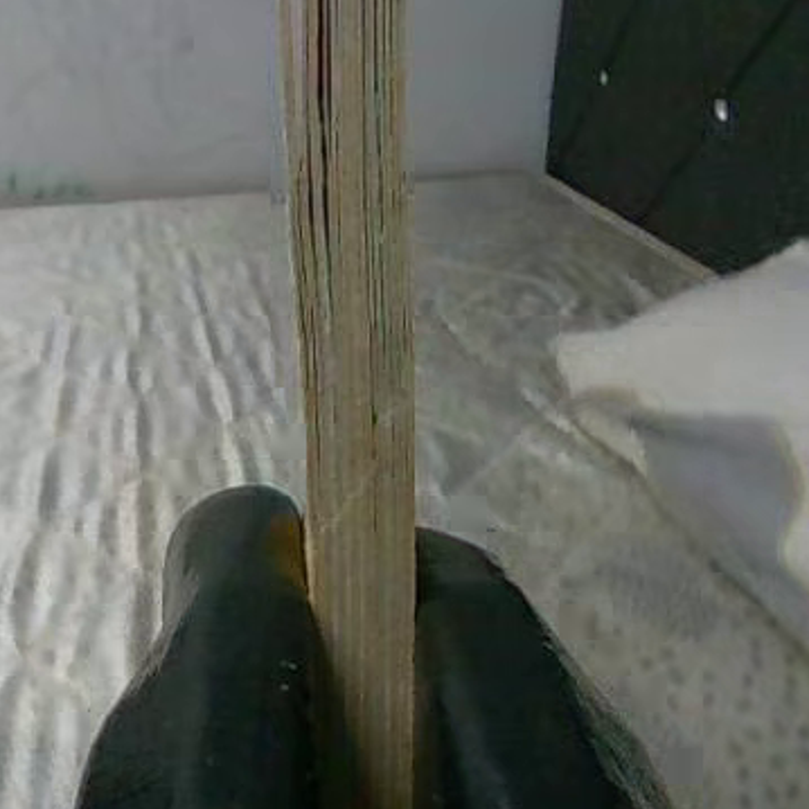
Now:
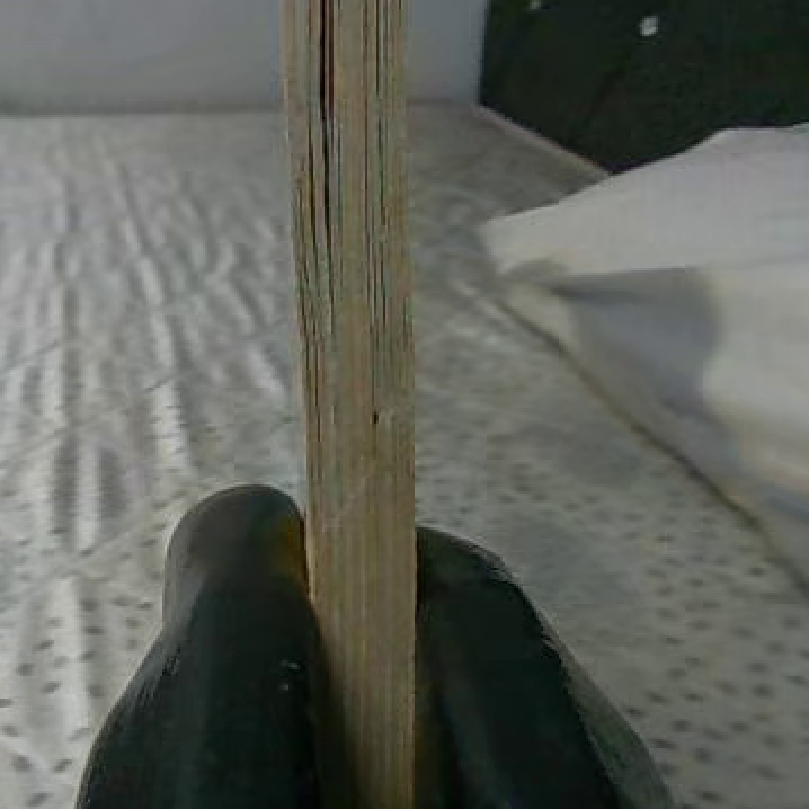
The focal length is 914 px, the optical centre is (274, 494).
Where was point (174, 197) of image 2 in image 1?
[243, 292]
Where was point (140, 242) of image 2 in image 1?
[211, 347]
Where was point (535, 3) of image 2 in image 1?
[603, 77]
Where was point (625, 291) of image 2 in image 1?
[700, 434]
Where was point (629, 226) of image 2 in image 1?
[704, 361]
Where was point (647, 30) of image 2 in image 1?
[721, 114]
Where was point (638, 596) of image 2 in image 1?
[716, 775]
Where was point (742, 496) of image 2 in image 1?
out of view
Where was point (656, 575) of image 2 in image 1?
[737, 752]
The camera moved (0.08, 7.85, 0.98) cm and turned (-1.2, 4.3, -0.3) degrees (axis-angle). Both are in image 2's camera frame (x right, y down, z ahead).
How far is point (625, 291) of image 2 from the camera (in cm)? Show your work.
Match in image 1: (700, 434)
Lens distortion: small
Without the rotation = (700, 434) rotated by (1.2, -4.3, 0.3) degrees = (620, 419)
Parallax in y = 419 - 291 = 128 px
Pixels from centre = 419 - 494 = -75 px
Depth = (focal length * move down - pixels from centre * move ahead) / parallax = (914 * 7.85 - (-75) * 0.98) / 128 = (7174.9 - (-73.5)) / 128 = 7248.4 / 128 = 56.6 cm
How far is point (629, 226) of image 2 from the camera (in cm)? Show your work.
Match in image 1: (704, 361)
Lens distortion: small
Without the rotation = (704, 361) rotated by (1.2, -4.3, 0.3) degrees = (625, 348)
Parallax in y = 348 - 226 = 122 px
Pixels from centre = 348 - 494 = -146 px
Depth = (focal length * move down - pixels from centre * move ahead) / parallax = (914 * 7.85 - (-146) * 0.98) / 122 = (7174.9 - (-143.08)) / 122 = 7317.98 / 122 = 60.0 cm
